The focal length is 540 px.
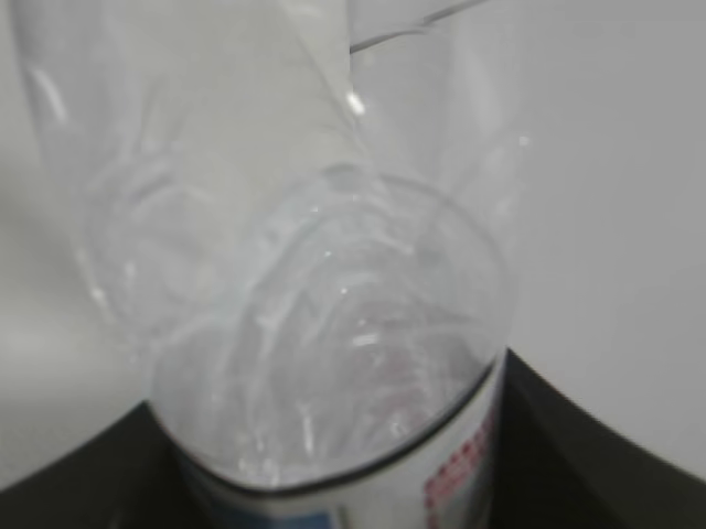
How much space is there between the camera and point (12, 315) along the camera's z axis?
186 mm

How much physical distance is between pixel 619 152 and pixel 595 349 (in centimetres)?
13.3

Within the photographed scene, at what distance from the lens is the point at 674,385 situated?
0.322 m

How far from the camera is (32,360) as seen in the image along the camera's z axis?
189 mm

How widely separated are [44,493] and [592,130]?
1.273 feet

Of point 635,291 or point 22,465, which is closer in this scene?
point 22,465

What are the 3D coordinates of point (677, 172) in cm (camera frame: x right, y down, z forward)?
(20.4, -4.6, 34.6)

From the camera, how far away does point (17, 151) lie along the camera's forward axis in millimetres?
200

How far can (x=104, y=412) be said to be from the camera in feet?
0.681

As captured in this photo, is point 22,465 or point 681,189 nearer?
point 22,465

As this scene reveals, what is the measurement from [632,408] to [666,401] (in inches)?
0.75

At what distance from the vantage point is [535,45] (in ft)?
1.364

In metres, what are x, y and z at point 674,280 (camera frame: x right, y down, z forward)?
(0.195, 0.022, 0.334)

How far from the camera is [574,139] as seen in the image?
0.384 metres

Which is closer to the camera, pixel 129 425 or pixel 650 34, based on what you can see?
pixel 129 425

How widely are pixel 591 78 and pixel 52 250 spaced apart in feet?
1.170

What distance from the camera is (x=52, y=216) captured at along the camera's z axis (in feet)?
0.679

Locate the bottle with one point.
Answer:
[321,332]
